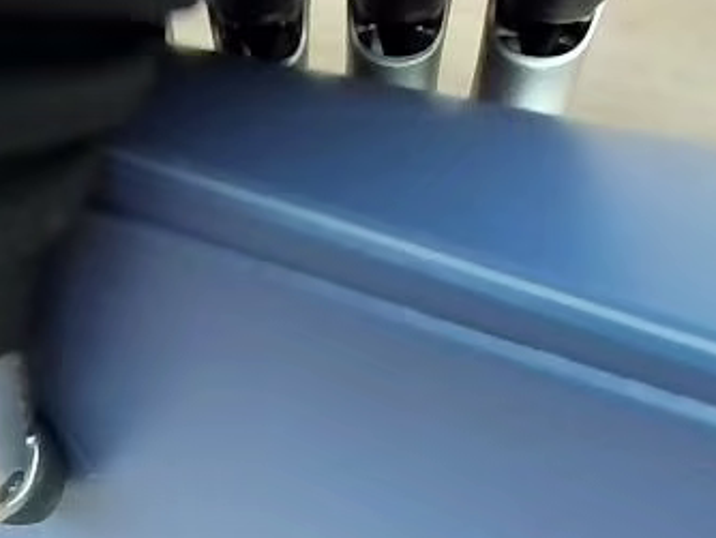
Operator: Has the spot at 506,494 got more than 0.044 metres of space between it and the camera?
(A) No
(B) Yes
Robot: (B)
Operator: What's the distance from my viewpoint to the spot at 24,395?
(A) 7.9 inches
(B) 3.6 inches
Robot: (B)
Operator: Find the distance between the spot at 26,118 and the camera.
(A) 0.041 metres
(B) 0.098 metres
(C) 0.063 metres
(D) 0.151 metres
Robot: (C)
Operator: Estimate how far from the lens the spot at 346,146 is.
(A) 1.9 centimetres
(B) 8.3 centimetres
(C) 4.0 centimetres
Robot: (B)
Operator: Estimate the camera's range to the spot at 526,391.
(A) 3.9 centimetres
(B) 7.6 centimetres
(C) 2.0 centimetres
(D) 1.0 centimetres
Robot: (B)
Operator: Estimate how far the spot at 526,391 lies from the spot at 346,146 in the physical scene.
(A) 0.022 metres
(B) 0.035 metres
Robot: (B)
